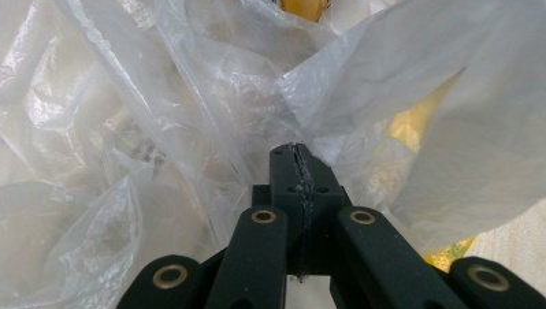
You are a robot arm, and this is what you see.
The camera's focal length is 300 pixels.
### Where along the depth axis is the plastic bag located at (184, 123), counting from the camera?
approximately 138 mm

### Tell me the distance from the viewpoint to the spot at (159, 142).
approximately 134 mm

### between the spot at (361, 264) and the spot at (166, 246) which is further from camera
the spot at (166, 246)

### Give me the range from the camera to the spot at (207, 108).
approximately 140 mm

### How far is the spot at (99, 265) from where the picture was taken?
approximately 115 mm

